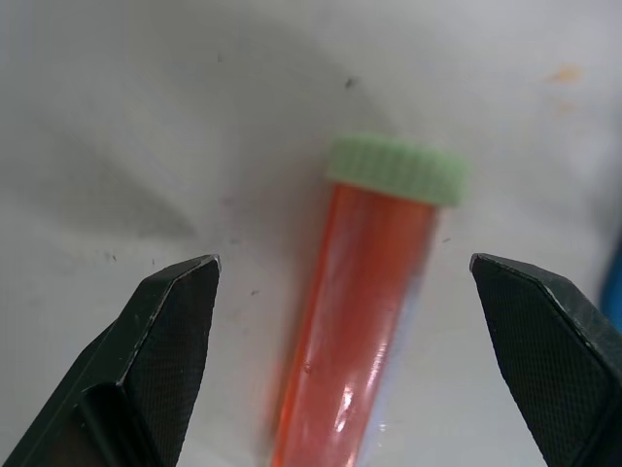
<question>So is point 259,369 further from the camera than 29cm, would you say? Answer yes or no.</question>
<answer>No.</answer>
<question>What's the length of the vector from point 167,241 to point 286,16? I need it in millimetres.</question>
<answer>69mm.</answer>
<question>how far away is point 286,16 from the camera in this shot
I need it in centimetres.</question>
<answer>10.1cm.</answer>
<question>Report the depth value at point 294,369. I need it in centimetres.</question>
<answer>11.9cm.</answer>
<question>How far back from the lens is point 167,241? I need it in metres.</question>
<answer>0.108m.</answer>
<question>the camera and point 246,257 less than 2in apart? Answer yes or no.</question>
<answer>No.</answer>
